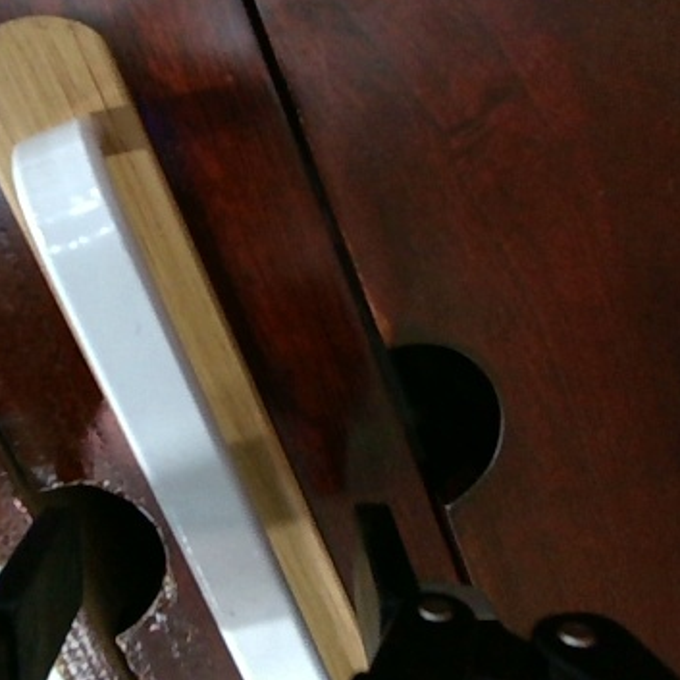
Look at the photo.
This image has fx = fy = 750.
distance from fingertips to the handle located at 151,386? 0.052 meters
